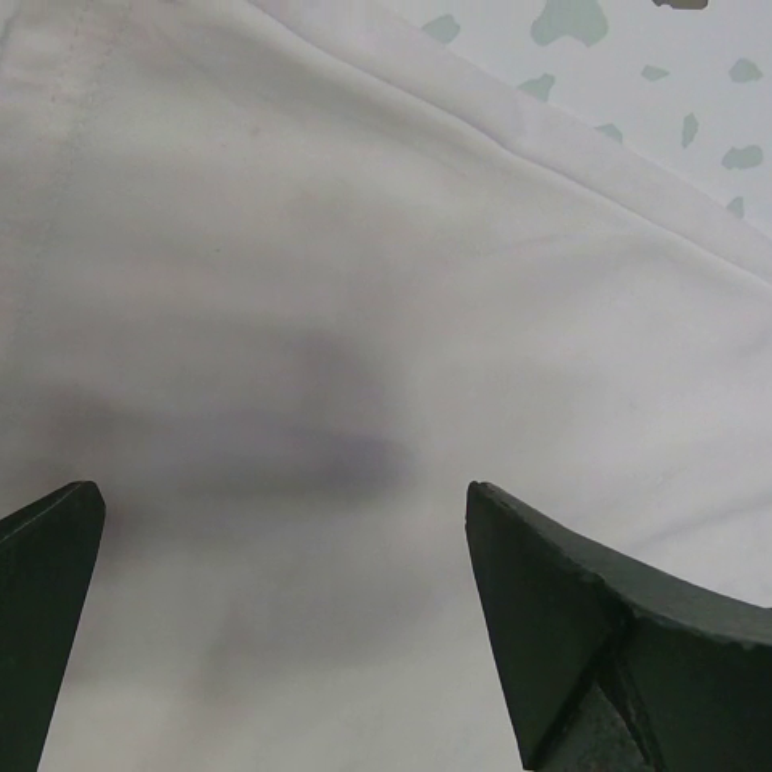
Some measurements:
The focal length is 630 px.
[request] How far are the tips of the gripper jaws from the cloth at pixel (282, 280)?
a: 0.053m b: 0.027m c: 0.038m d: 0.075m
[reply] a
